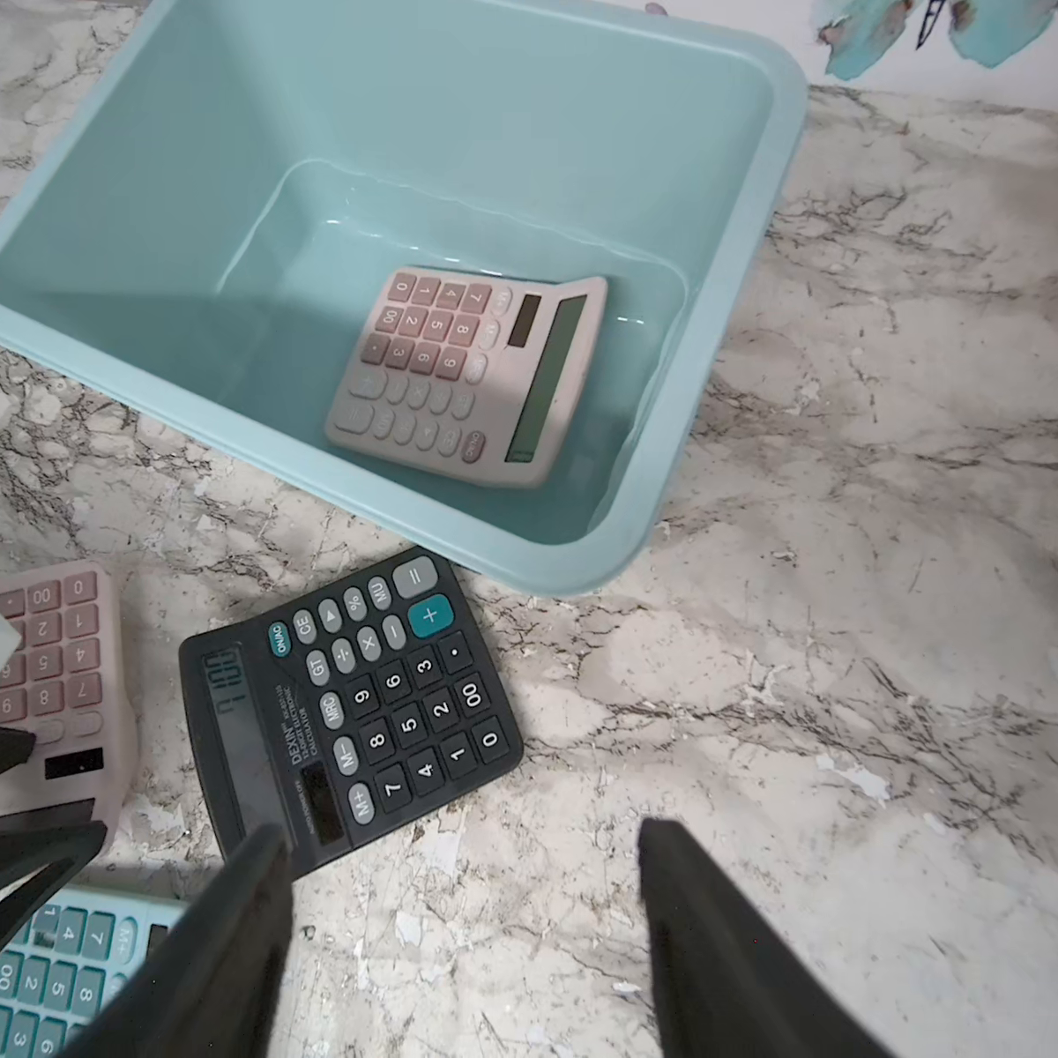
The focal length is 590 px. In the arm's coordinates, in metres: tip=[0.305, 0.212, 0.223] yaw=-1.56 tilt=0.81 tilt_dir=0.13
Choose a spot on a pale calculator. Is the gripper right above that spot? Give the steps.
Pale calculator: pixel (473, 354)
Where the gripper would land: (505, 788)
Gap right in the image: about -0.012 m
Gap up in the image: about 0.212 m
Image right, in the arm's axes = (cos(yaw), sin(yaw)) = (cos(-1.56), sin(-1.56)) = (0.011, -1.000)
Image up, in the arm's axes = (-sin(yaw), cos(yaw)) = (1.000, 0.011)
Move = gap right * image right + gap up * image up = -0.012 * (0.011, -1.000) + 0.212 * (1.000, 0.011) = (0.212, 0.014) m
New position = tip + move = (0.305, 0.212) + (0.212, 0.014) = (0.517, 0.226) m
Distance to move = sqrt(0.212^2 + 0.014^2) = 0.212 m
Lined up (within 0.02 m)? 0.212 >= 0.02, so no
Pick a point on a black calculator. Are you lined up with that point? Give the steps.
Black calculator: pixel (349, 707)
Where the gripper would land: (505, 788)
Gap right in the image: about -0.075 m
Gap up in the image: about 0.035 m
Image right, in the arm's axes = (cos(yaw), sin(yaw)) = (cos(-1.56), sin(-1.56)) = (0.011, -1.000)
Image up, in the arm's axes = (-sin(yaw), cos(yaw)) = (1.000, 0.011)
Move = gap right * image right + gap up * image up = -0.075 * (0.011, -1.000) + 0.035 * (1.000, 0.011) = (0.034, 0.075) m
New position = tip + move = (0.305, 0.212) + (0.034, 0.075) = (0.339, 0.287) m
Distance to move = sqrt(0.034^2 + 0.075^2) = 0.082 m
Lined up (within 0.02 m)? 0.082 >= 0.02, so no
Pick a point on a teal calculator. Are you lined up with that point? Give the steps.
Teal calculator: pixel (67, 964)
Where the gripper would land: (505, 788)
Gap right in the image: about -0.206 m
Gap up in the image: about -0.074 m
Image right, in the arm's axes = (cos(yaw), sin(yaw)) = (cos(-1.56), sin(-1.56)) = (0.011, -1.000)
Image up, in the arm's axes = (-sin(yaw), cos(yaw)) = (1.000, 0.011)
Move = gap right * image right + gap up * image up = -0.206 * (0.011, -1.000) + (-0.074) * (1.000, 0.011) = (-0.076, 0.205) m
New position = tip + move = (0.305, 0.212) + (-0.076, 0.205) = (0.229, 0.417) m
Distance to move = sqrt((-0.076)^2 + 0.205^2) = 0.219 m
Lined up (within 0.02 m)? 0.219 >= 0.02, so no
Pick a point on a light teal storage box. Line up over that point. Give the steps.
Light teal storage box: pixel (290, 148)
Where the gripper would land: (505, 788)
Gap right in the image: about -0.115 m
Gap up in the image: about 0.329 m
Image right, in the arm's axes = (cos(yaw), sin(yaw)) = (cos(-1.56), sin(-1.56)) = (0.011, -1.000)
Image up, in the arm's axes = (-sin(yaw), cos(yaw)) = (1.000, 0.011)
Move = gap right * image right + gap up * image up = -0.115 * (0.011, -1.000) + 0.329 * (1.000, 0.011) = (0.328, 0.119) m
New position = tip + move = (0.305, 0.212) + (0.328, 0.119) = (0.633, 0.331) m
Distance to move = sqrt(0.328^2 + 0.119^2) = 0.349 m
Lined up already (within 0.02 m)? 0.349 >= 0.02, so no
